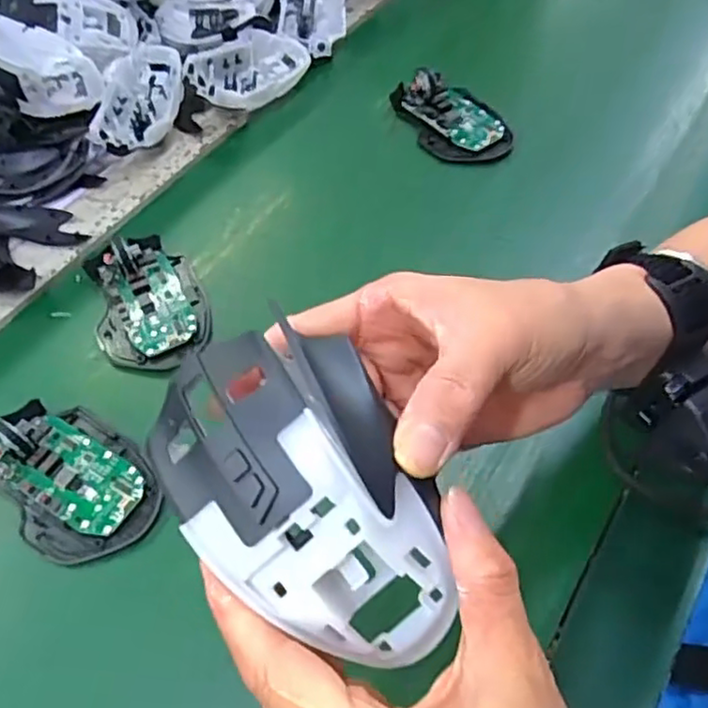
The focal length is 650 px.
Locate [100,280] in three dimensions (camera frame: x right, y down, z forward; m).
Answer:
(-0.177, -0.052, 0.458)

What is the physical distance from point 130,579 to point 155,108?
1.304 feet

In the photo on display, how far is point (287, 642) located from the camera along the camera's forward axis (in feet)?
0.612

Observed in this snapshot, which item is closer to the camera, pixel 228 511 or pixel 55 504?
pixel 228 511

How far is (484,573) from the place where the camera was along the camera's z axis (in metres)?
0.192

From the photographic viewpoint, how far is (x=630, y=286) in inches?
10.54

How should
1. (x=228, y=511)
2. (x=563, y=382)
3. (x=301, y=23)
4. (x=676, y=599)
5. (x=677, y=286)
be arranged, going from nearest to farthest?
(x=228, y=511) < (x=563, y=382) < (x=677, y=286) < (x=676, y=599) < (x=301, y=23)

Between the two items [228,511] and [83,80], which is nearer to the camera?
[228,511]

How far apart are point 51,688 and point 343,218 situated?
26.54 inches

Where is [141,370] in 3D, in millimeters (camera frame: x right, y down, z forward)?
(-137, 11, 422)

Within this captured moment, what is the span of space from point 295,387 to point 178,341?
0.246 metres

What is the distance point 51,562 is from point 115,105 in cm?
38.2

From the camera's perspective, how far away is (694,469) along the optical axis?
0.884 ft

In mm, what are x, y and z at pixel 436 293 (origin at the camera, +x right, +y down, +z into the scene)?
(30, -22, 238)

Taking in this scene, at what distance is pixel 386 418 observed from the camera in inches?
8.09

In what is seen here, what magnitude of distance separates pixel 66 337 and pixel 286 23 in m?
0.381

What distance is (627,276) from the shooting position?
27.1 centimetres

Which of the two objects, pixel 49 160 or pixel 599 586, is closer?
pixel 599 586

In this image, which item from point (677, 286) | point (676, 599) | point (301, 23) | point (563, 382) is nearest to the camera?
point (563, 382)

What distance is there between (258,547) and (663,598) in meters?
0.252

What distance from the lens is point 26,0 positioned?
0.544 m

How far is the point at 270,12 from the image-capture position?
2.005 feet

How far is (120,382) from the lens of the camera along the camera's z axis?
41.8 centimetres
